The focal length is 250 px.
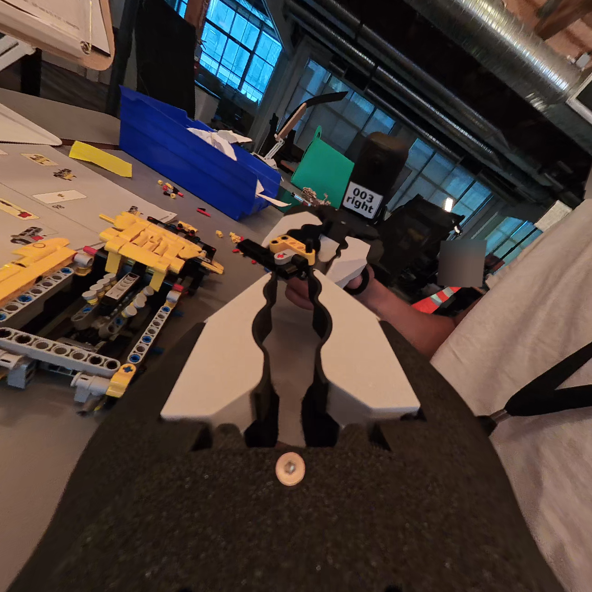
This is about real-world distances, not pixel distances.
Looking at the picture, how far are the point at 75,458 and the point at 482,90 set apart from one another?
6.01 m

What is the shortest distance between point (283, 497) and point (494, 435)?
30.1 centimetres

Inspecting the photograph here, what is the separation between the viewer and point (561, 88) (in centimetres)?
254.3

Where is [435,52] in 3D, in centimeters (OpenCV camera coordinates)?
(220.9, -385.8, 394.2)

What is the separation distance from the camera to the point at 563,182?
4494 mm

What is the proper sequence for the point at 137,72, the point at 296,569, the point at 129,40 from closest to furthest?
the point at 296,569
the point at 129,40
the point at 137,72

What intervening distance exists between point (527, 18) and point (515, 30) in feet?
2.71

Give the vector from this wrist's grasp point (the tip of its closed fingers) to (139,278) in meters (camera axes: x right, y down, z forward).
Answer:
(-0.122, 0.001, 0.041)

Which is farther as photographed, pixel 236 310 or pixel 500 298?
pixel 500 298

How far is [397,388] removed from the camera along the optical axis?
70 millimetres

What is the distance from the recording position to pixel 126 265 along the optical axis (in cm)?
19.6

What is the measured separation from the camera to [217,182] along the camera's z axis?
1.577 feet

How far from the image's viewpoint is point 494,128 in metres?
4.34

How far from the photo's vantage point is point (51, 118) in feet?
1.40

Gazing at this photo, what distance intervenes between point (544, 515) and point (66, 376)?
0.35 m

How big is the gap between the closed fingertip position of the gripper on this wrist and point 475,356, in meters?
0.29

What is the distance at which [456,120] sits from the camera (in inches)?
192.21

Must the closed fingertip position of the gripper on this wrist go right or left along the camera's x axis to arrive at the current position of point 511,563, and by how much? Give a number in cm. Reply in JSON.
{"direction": "right", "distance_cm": 3.4}

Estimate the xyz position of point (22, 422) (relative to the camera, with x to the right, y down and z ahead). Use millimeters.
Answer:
(-145, 67, 132)

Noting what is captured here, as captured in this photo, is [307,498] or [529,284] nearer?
[307,498]

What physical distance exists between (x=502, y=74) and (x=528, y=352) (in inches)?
161.48

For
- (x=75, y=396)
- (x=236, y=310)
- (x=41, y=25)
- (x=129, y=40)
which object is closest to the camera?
(x=236, y=310)

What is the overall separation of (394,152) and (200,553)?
0.912ft

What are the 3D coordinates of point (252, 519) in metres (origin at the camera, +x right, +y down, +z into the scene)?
(-0.008, 0.039, 0.043)

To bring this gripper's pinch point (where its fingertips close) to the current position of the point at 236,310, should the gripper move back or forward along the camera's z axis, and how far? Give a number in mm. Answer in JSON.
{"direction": "back", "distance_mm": 52}

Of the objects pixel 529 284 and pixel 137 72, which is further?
pixel 137 72

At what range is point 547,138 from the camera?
4004mm
